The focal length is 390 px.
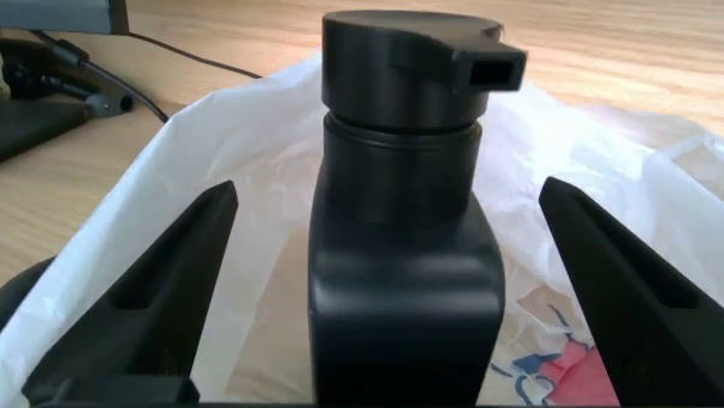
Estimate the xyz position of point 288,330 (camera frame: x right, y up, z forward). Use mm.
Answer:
(-31, -54, 169)

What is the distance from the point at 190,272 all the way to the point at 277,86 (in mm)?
67

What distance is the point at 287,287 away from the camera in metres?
0.181

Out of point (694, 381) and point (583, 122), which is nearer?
point (694, 381)

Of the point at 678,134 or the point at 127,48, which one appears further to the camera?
the point at 127,48

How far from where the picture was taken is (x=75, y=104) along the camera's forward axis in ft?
1.297

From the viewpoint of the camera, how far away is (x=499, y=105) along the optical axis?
7.53 inches

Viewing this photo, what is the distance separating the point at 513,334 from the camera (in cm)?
17.8

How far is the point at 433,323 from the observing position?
66 millimetres

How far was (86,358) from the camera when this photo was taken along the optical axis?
6.3cm

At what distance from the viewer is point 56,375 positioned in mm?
61

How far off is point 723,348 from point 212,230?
105mm

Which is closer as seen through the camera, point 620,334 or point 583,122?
point 620,334

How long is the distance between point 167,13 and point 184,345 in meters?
0.416

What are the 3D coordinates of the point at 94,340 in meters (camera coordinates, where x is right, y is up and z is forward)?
(-0.045, -0.023, 0.067)

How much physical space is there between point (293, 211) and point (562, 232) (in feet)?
0.373

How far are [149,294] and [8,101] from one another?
0.464 meters

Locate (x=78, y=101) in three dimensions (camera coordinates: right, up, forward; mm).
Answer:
(-300, 109, 424)

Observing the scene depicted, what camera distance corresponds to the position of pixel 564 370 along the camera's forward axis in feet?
0.543

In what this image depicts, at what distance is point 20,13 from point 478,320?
0.327 metres

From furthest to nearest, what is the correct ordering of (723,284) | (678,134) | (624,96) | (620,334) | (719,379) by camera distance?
(624,96), (678,134), (723,284), (620,334), (719,379)

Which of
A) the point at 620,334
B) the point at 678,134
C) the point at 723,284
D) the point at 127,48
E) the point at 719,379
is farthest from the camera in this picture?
the point at 127,48

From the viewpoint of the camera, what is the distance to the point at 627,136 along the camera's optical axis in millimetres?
187
